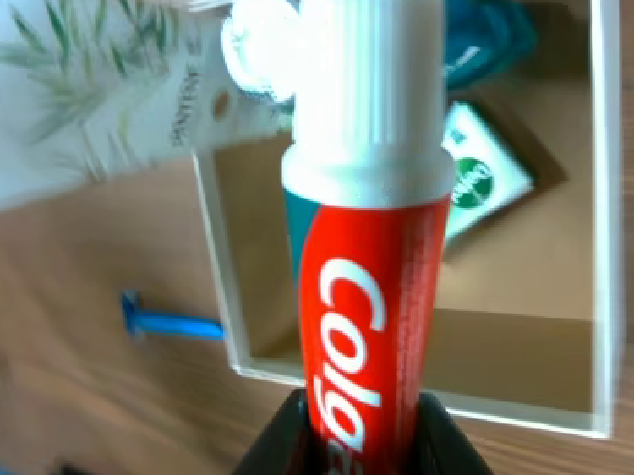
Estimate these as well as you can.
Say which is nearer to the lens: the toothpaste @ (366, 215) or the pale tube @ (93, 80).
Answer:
the toothpaste
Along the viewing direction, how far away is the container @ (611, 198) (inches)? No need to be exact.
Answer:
approximately 8 in
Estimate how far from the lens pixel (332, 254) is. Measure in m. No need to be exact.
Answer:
approximately 0.07 m
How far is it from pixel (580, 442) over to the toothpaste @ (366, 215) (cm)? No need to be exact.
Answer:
approximately 32 cm
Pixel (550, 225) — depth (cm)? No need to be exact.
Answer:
approximately 29 cm
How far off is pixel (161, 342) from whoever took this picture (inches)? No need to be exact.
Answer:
approximately 20 in
